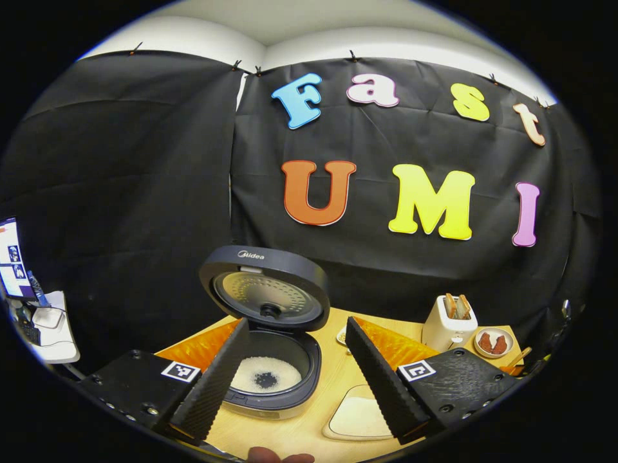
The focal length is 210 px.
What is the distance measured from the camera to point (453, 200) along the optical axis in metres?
0.64

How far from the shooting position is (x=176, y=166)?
0.68 meters

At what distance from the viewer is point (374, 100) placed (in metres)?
0.66

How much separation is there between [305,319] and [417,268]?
1.818 ft

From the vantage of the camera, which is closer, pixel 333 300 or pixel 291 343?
pixel 291 343

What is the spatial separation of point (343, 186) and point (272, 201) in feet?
1.03

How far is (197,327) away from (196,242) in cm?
52.0

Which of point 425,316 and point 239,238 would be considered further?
point 239,238

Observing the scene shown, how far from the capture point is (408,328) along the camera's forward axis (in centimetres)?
58.6

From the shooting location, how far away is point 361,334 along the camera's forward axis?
112mm

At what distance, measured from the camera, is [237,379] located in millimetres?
302

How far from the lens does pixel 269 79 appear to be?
0.78 meters

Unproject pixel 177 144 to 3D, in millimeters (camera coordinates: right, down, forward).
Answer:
(-546, -418, 656)

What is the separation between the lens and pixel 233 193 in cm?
92.4

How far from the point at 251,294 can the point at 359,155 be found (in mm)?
681

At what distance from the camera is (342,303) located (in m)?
0.82

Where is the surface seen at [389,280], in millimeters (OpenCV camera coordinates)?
(320, 220, 747)

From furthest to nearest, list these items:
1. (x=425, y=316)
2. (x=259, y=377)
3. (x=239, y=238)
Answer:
(x=239, y=238), (x=425, y=316), (x=259, y=377)

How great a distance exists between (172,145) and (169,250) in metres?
0.51

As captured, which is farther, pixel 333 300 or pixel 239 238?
pixel 239 238

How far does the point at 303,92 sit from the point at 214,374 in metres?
1.06

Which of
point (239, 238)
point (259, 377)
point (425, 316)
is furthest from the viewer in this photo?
point (239, 238)

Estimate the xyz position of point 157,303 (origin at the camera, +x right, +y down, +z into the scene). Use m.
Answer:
(-0.676, 0.367, 0.680)
